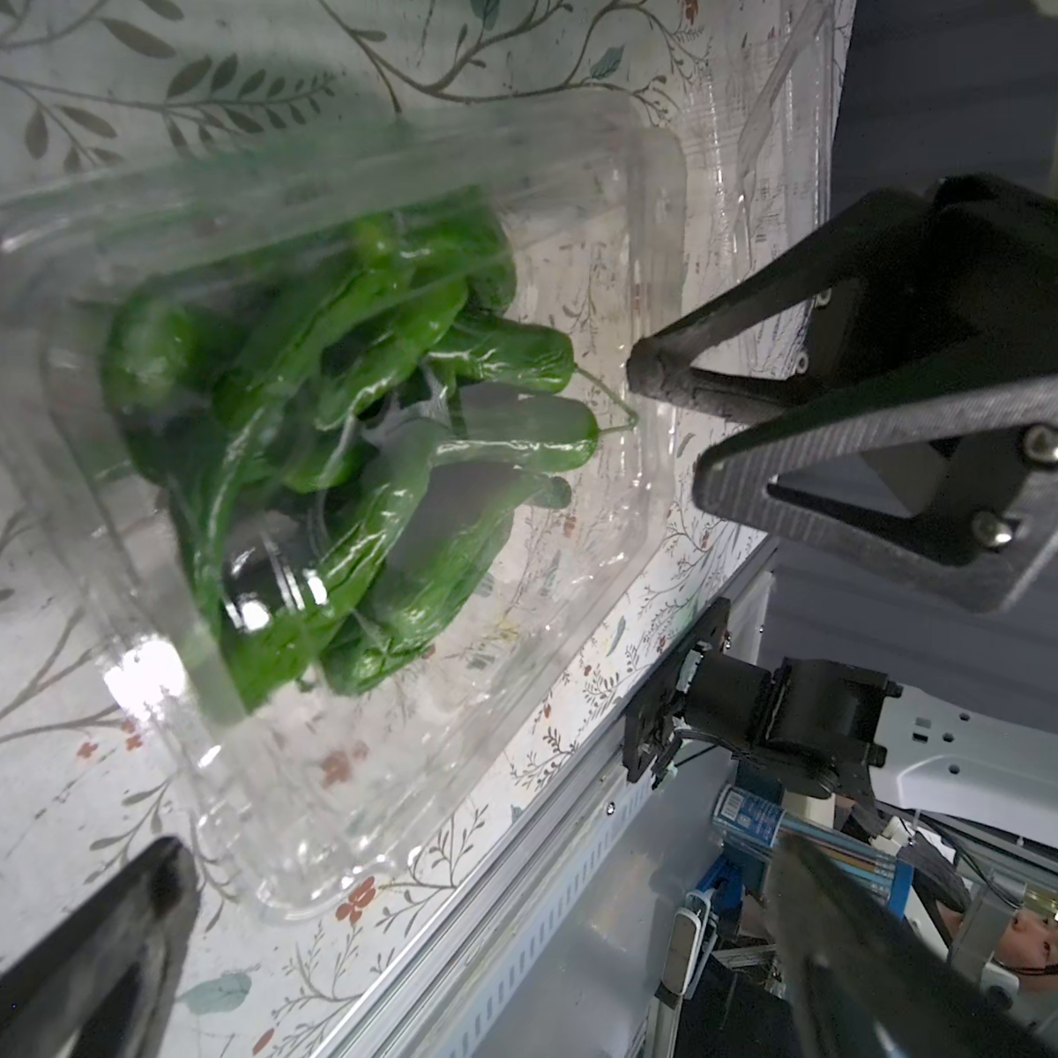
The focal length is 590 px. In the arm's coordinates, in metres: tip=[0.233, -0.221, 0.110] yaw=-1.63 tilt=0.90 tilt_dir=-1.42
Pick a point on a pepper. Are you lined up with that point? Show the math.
Pepper: pixel (414, 324)
Where the gripper would land, going straight down: (251, 707)
Offset right in the picture ≈ 0.045 m
Offset up in the picture ≈ 0.077 m
Picture right, in the arm's axes = (cos(yaw), sin(yaw)) = (cos(-1.63), sin(-1.63)) = (-0.059, -0.998)
Picture up, in the arm's axes = (-sin(yaw), cos(yaw)) = (0.998, -0.059)
Move = offset right × picture right + offset up × picture up = 0.045 × (-0.059, -0.998) + 0.077 × (0.998, -0.059) = (0.074, -0.049) m
Goal = tip + move = (0.233, -0.221) + (0.074, -0.049) = (0.307, -0.270) m
Distance to move = √(0.074² + (-0.049)²) = 0.089 m
Lined up (within 0.02 m)? 0.089 ≥ 0.02, so no
